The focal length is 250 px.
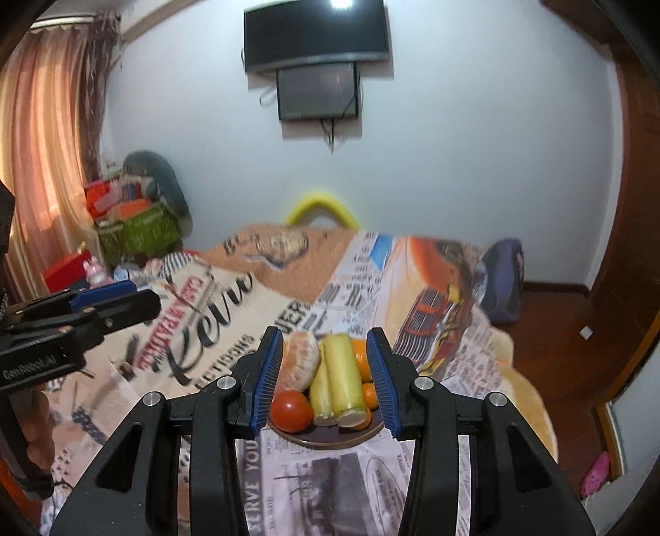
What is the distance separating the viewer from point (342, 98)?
38.91 inches

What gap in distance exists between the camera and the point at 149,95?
1.110 meters

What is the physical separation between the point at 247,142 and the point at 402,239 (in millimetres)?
1095

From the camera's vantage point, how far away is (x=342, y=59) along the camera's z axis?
87.9 cm

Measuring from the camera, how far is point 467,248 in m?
0.603

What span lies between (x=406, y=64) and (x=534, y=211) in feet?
3.599

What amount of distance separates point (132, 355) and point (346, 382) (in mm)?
369

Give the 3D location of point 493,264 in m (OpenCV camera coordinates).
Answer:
(0.923, -0.049, 1.153)

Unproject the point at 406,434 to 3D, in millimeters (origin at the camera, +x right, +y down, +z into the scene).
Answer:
(26, 50, 65)

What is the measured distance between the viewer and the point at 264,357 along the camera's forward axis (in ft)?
0.308

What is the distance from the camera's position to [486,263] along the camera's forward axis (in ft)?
3.941

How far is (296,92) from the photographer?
0.998 m

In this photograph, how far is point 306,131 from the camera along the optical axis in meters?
1.171

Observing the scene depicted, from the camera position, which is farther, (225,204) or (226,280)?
(225,204)

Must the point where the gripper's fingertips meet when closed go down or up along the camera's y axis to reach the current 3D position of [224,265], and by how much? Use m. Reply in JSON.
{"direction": "up", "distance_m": 0.055}

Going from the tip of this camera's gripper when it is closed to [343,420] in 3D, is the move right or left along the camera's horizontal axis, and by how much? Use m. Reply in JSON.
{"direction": "right", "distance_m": 0.021}

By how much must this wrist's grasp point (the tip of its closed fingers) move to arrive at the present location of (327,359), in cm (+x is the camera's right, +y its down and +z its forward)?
(0.5, 6.8, 16.7)

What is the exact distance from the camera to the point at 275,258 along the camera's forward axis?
58.6 cm

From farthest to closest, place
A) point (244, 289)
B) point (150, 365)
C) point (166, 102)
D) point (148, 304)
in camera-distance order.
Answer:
point (166, 102), point (244, 289), point (150, 365), point (148, 304)

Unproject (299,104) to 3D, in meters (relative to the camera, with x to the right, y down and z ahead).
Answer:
(-0.112, -0.815, 1.031)

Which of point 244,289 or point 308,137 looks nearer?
point 244,289

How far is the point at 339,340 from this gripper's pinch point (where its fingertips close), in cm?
18.3

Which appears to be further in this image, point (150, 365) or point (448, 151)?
point (448, 151)

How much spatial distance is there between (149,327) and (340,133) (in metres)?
1.183

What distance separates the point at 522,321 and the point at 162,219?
2295 mm

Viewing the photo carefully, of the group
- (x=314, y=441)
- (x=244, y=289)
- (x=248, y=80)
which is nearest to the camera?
(x=314, y=441)

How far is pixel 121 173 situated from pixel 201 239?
0.876m
